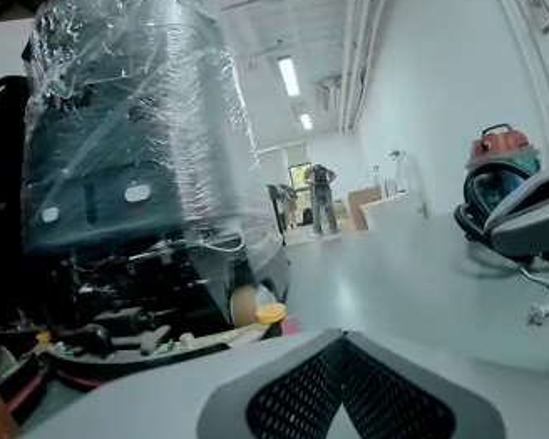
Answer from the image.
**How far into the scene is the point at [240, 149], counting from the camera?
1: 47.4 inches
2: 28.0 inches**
2

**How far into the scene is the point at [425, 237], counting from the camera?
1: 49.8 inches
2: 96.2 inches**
1

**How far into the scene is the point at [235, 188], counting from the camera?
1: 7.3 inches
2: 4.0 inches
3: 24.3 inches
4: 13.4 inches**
3

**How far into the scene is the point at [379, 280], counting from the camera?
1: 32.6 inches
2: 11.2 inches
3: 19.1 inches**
1

